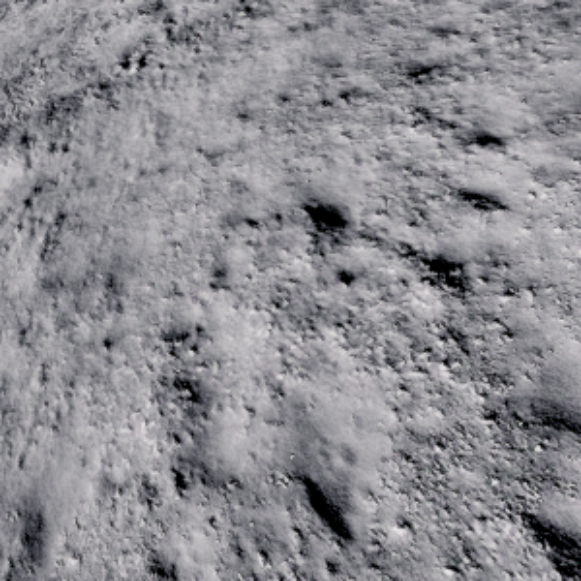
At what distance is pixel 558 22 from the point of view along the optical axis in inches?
355

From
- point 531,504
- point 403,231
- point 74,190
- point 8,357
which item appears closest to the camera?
point 531,504

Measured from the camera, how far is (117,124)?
1516cm

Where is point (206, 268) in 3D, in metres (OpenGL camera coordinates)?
(-1.35, 0.40, -9.95)

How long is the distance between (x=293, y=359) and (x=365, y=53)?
252 inches

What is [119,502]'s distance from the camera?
809 centimetres

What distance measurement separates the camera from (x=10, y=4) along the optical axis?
40744 mm

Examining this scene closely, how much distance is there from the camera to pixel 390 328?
7539 mm

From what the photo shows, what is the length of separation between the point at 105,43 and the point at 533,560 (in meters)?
19.8

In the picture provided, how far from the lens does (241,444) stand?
7.67 meters

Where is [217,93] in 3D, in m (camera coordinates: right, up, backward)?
(-1.62, 4.40, -13.38)

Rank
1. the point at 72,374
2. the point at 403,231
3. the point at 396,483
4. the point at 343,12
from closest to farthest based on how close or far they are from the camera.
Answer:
1. the point at 396,483
2. the point at 403,231
3. the point at 72,374
4. the point at 343,12

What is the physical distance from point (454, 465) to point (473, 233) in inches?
114

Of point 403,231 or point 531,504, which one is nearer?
point 531,504

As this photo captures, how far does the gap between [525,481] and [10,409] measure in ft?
26.2

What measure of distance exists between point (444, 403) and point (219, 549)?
2.88 meters

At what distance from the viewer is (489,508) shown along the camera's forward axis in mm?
5938

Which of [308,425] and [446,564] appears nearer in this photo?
[446,564]

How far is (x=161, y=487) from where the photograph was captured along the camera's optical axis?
7.89 metres

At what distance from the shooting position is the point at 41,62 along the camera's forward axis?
22.9 metres

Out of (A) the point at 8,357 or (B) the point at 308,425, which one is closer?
(B) the point at 308,425

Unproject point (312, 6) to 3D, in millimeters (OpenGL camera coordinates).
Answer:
(502, 6514, -13524)

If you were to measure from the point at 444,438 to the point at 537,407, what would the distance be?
0.97 metres
